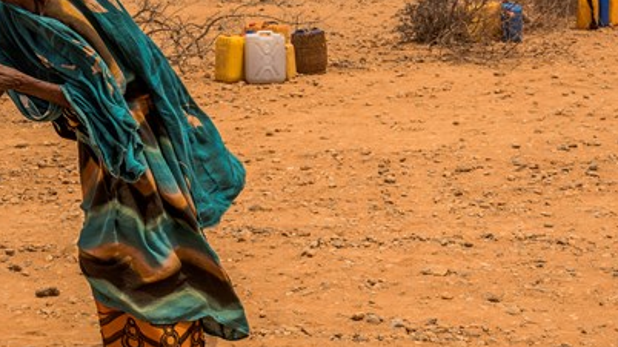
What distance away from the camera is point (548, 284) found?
459 cm

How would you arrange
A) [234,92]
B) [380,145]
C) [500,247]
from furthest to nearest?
[234,92] → [380,145] → [500,247]

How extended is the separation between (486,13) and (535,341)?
18.5 feet

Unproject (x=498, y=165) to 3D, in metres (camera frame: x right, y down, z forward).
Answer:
(0.91, -0.04, 6.18)

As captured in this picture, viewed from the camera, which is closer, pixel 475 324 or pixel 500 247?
pixel 475 324

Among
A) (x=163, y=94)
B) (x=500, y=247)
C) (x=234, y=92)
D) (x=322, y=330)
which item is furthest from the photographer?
(x=234, y=92)

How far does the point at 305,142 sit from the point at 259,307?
2.38 metres

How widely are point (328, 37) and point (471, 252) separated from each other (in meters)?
5.10

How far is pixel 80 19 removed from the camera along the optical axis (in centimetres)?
329

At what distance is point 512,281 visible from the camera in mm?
4626

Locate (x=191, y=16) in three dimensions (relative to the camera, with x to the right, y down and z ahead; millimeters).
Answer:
(-985, -1321, 10790)

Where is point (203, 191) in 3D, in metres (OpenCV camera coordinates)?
(-0.29, 0.05, 3.59)

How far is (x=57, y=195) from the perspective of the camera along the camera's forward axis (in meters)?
5.78

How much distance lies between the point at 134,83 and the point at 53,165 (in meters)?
2.96

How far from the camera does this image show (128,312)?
3305 millimetres

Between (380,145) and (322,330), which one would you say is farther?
(380,145)

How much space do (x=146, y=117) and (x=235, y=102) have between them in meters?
4.32

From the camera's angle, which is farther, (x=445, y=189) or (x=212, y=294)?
(x=445, y=189)

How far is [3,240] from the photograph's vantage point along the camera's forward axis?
5.16 m

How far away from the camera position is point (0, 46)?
336 cm

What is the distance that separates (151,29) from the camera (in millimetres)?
9499

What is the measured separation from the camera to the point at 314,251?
499cm

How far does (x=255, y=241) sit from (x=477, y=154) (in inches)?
65.9
